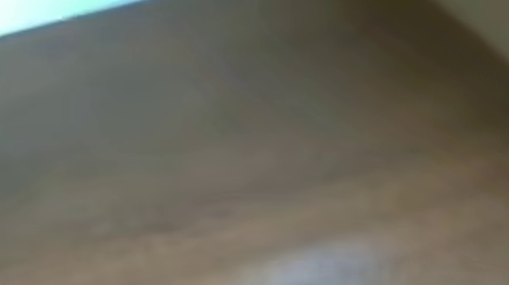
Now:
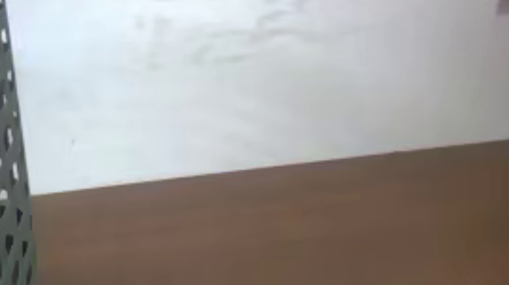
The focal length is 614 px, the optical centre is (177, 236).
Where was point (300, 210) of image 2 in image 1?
[89, 56]
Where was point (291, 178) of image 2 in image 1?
[84, 28]
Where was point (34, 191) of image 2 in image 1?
out of view
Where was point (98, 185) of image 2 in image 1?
out of view
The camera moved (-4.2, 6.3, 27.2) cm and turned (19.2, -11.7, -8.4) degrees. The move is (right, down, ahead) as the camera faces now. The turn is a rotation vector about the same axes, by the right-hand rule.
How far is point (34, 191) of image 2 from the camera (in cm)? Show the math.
Same point in image 1: out of view, so can't triangulate
Depth by eye ≈ 63.9 cm
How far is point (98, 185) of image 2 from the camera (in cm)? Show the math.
Same point in image 1: out of view, so can't triangulate
Depth by eye ≈ 63.5 cm
